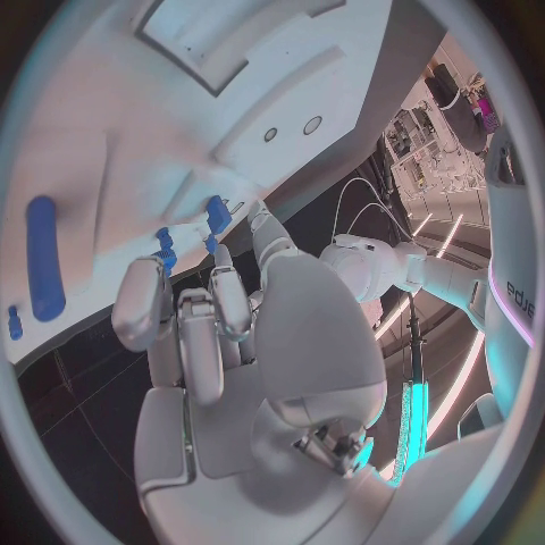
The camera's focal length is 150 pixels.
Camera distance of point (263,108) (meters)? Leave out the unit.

0.080

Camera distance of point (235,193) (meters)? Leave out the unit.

0.163

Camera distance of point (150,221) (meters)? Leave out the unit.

0.109

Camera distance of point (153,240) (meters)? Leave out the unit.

0.134

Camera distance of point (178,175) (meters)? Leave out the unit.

0.092

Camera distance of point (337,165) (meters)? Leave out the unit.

0.328

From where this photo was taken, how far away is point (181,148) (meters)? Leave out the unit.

0.074

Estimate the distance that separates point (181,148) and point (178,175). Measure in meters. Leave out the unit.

0.022

